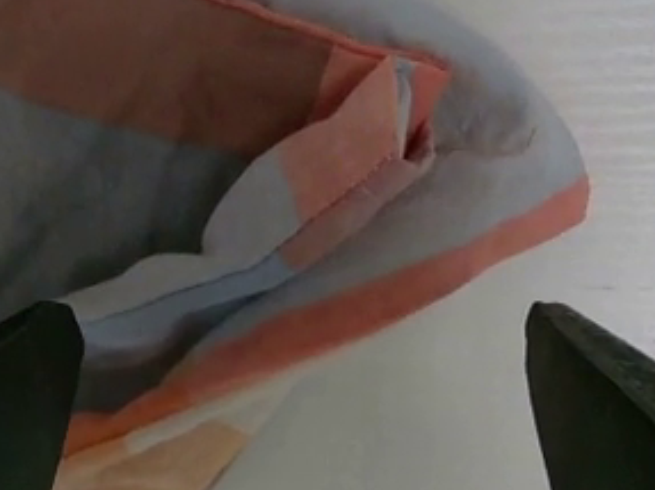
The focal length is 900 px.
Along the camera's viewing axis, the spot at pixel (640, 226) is 0.18 m out.
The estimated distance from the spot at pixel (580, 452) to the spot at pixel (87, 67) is 0.12 m.
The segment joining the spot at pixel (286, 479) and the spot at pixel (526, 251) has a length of 0.08 m.
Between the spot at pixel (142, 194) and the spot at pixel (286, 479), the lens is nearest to the spot at pixel (142, 194).
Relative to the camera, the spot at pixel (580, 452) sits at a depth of 0.12 m.
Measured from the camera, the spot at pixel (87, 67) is 0.18 m away.
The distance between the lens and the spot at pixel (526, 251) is 0.19 m.
